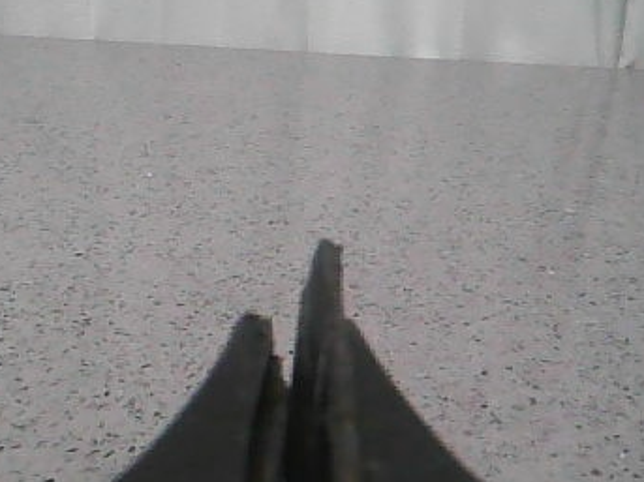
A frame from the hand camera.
### Which is the far one, point (415, 306) or point (42, 188)?
point (42, 188)

### Is the distance from the camera to point (483, 398) smaller than the distance from the camera to point (303, 436)?
No

### Tell me how far it is between point (483, 398) and point (502, 475). Answer in millimeters.
38

### the depth at point (444, 426) in millimeters?
288

